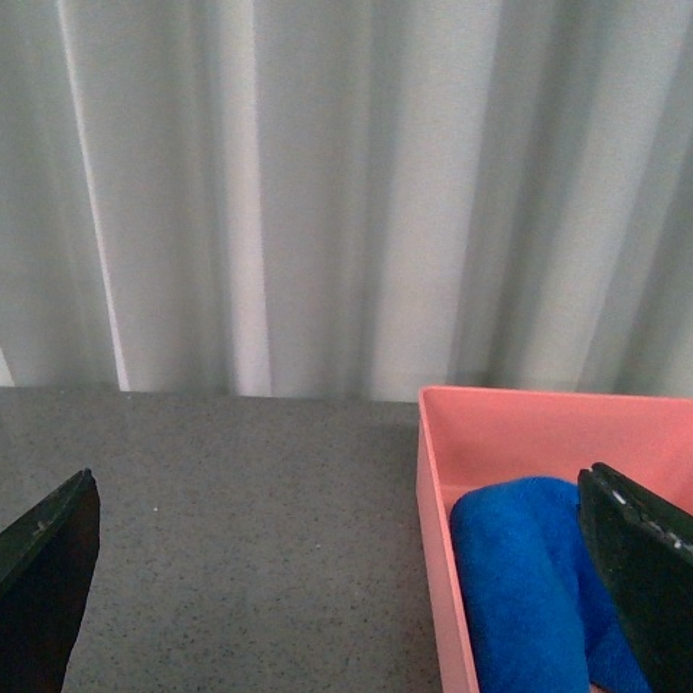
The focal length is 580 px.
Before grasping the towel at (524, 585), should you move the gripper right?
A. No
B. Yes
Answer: B. Yes
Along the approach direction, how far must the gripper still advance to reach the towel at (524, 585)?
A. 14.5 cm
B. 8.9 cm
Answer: A. 14.5 cm
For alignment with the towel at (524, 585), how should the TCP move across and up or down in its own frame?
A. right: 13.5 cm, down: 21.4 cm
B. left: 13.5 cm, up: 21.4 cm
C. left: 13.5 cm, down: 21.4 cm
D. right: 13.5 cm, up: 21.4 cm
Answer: A. right: 13.5 cm, down: 21.4 cm
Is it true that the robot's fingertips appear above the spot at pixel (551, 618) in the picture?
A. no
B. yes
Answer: B. yes
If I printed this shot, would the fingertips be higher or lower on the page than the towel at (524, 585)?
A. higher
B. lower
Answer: A. higher
